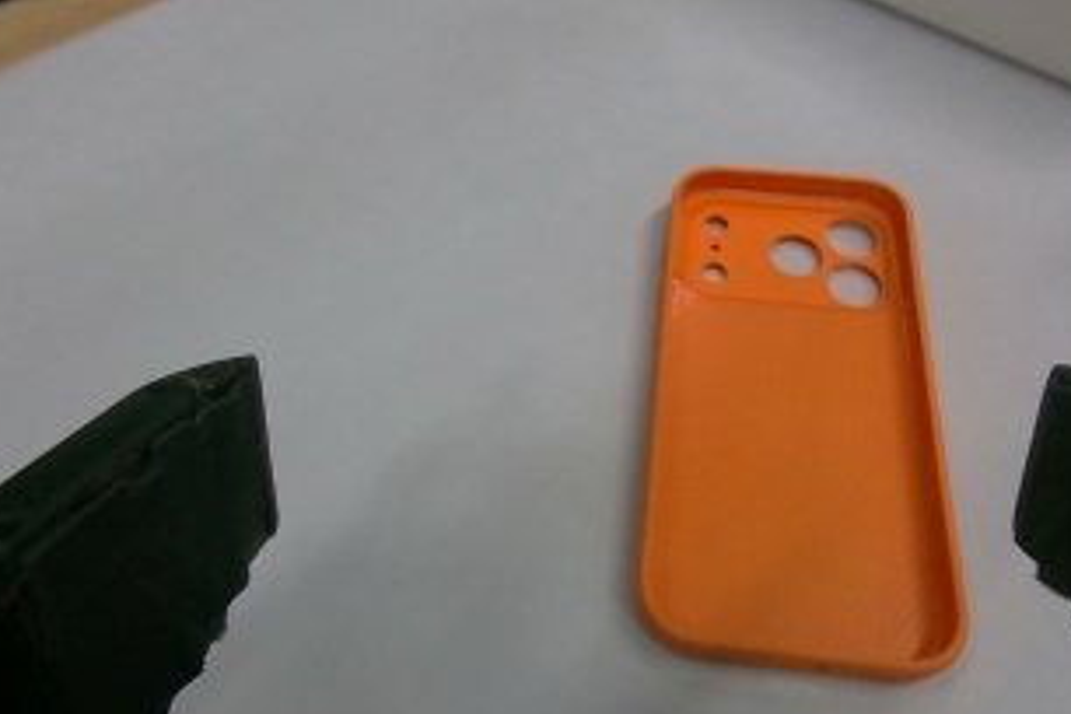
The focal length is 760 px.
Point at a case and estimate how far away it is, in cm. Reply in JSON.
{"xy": [796, 449], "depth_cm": 20.5}
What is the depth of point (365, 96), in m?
0.30
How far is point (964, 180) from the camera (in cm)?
26.6
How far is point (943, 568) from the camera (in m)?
0.18
